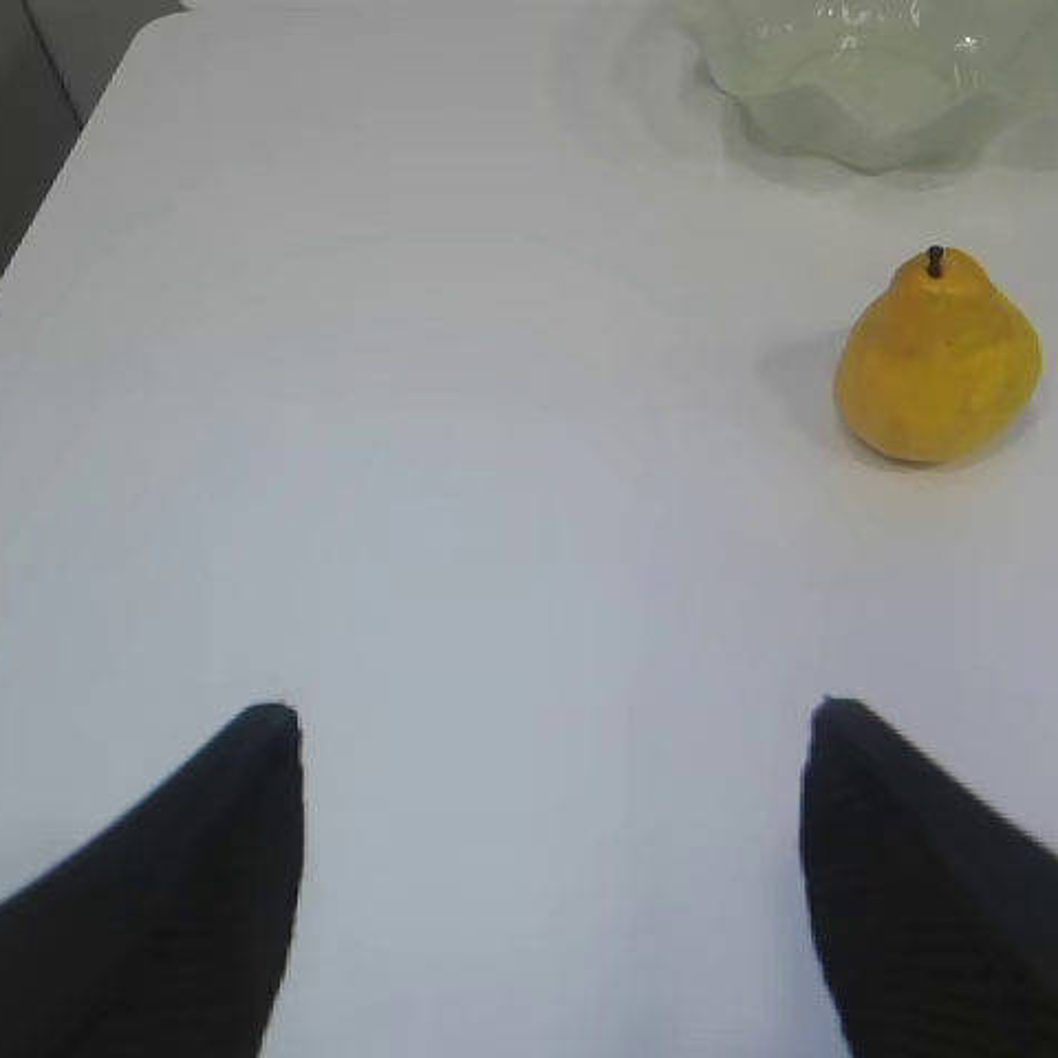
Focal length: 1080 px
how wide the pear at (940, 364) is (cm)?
About 7 centimeters across.

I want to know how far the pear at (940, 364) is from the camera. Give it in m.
I'd estimate 0.38 meters.

